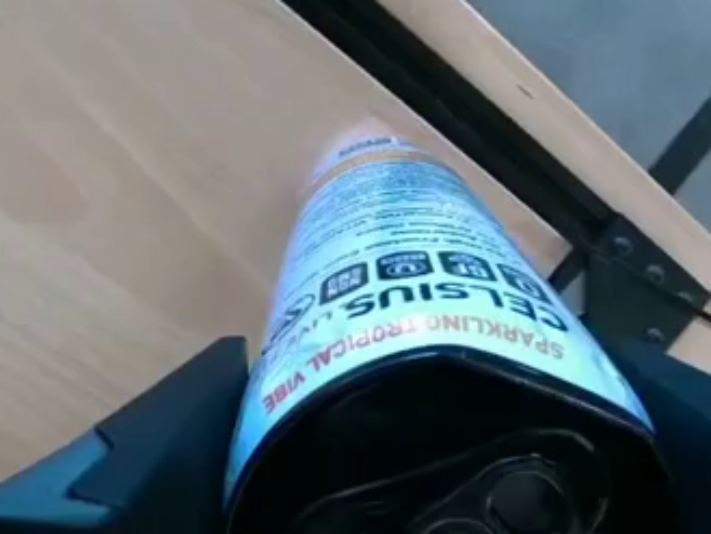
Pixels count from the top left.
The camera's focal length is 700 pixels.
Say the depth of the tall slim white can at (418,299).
approximately 8.5cm
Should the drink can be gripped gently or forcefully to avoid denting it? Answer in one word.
Gently
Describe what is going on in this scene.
A printed Celsius drink can is held between dark gripper fingers, with its top end toward the camera. Behind it is a light wooden surface with a black metal strip and bracket near its edge. A patch of grey shows in the upper right corner.
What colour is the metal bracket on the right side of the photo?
Black
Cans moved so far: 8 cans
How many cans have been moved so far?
8 cans
